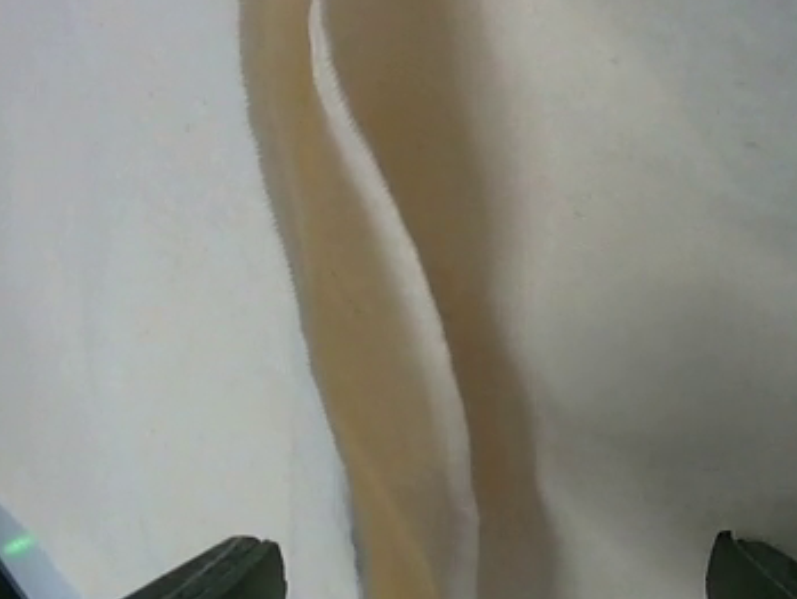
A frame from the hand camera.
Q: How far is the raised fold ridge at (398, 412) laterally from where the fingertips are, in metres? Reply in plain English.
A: I need to move sideways to line up with the raised fold ridge at (398, 412), and the move is 0.016 m to the left.
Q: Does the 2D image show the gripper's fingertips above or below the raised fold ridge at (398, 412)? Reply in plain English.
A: The gripper's fingertips appear below the raised fold ridge at (398, 412) in the 2D image.
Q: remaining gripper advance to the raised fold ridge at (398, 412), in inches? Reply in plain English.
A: The approach depth from the fingertips to the raised fold ridge at (398, 412) is about 1.3 in.
